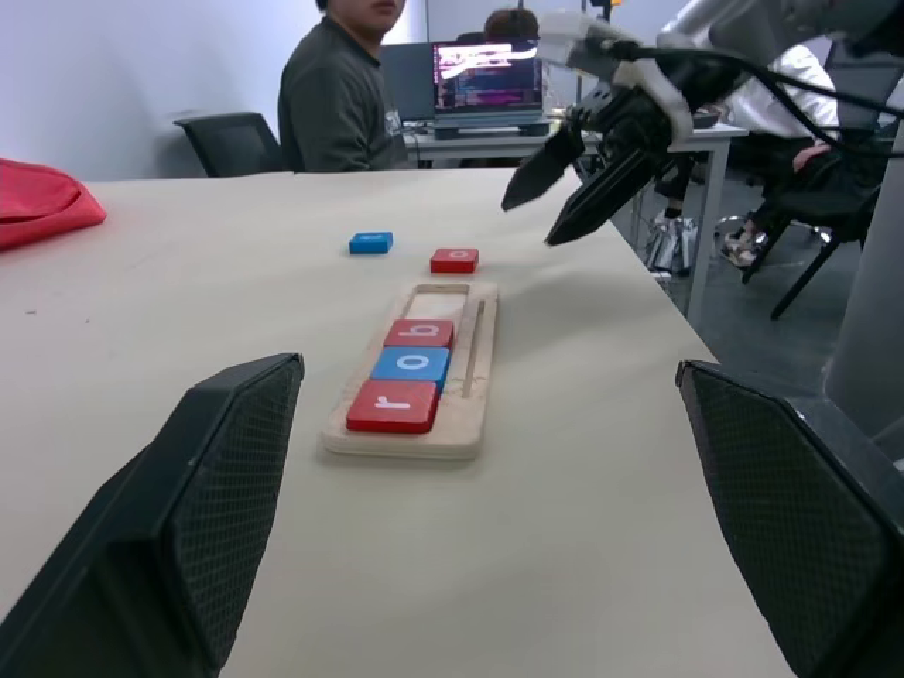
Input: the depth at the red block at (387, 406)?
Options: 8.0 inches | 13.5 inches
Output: 8.0 inches
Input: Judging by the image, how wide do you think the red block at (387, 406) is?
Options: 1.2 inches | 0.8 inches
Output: 1.2 inches
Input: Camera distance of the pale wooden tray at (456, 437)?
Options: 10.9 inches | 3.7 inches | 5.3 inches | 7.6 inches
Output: 7.6 inches
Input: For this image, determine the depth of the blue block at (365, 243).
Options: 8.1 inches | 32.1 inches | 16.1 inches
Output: 16.1 inches
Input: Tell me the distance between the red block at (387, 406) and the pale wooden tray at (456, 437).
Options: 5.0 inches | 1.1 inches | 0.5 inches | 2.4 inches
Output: 1.1 inches
